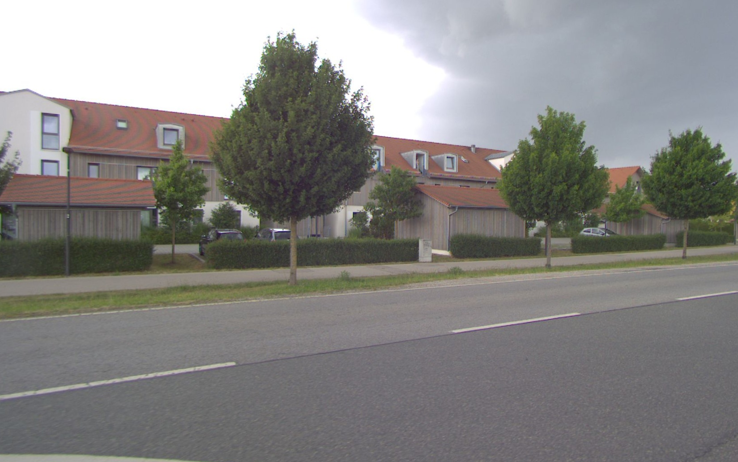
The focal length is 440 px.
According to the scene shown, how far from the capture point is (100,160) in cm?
2930

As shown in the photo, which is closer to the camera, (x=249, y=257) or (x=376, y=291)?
(x=376, y=291)

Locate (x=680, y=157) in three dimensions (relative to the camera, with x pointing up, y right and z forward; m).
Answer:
(3.94, 17.31, 24.57)

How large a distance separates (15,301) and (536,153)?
60.7ft

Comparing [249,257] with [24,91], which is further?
[24,91]

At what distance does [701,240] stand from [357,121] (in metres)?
39.3

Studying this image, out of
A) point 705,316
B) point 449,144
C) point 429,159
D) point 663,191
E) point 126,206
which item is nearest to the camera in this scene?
point 705,316

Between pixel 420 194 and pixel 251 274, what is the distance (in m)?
14.7

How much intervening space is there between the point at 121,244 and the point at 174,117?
21820mm

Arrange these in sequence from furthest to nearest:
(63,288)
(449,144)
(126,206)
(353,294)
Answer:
1. (449,144)
2. (126,206)
3. (63,288)
4. (353,294)

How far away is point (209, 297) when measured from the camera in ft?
29.6

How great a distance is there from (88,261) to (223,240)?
4759mm

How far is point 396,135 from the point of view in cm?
4742

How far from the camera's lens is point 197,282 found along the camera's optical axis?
13483mm

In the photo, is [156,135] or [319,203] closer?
[319,203]

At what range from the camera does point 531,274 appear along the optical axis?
13425 millimetres

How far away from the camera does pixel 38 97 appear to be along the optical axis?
90.3 ft

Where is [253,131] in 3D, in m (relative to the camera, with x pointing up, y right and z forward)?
(2.53, -3.06, 11.53)

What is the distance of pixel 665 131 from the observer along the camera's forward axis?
2595cm

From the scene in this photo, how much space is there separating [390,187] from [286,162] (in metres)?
15.3

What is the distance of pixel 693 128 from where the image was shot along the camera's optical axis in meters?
25.1

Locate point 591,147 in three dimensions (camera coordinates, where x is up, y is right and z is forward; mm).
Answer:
(3490, 9672, 19162)

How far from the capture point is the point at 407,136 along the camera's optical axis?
158 feet
